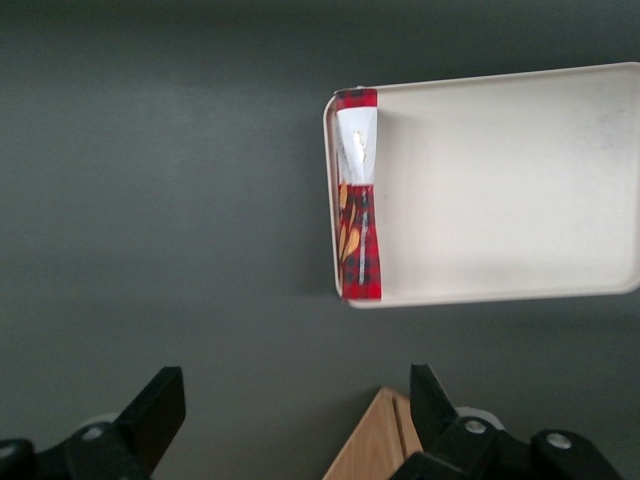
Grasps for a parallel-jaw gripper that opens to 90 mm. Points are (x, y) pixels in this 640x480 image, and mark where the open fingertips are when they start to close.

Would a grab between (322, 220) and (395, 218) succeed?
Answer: Yes

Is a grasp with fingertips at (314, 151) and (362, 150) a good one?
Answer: No

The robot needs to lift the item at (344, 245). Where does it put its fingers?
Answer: [[334, 197], [382, 196]]

